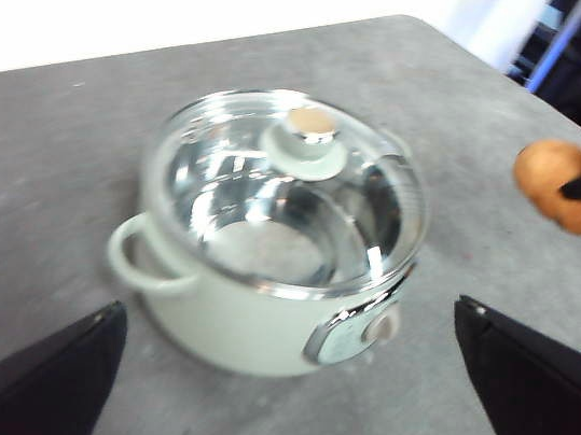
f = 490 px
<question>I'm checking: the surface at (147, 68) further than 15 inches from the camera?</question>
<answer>Yes.</answer>
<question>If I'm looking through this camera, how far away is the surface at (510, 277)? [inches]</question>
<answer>23.0 inches.</answer>
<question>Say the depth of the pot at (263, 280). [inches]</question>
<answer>13.2 inches.</answer>
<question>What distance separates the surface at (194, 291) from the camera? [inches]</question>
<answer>13.9 inches.</answer>
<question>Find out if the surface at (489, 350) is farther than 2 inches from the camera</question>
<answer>Yes.</answer>
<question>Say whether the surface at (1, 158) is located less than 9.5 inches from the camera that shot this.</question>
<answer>No.</answer>
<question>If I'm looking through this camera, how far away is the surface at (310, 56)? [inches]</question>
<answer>33.6 inches.</answer>
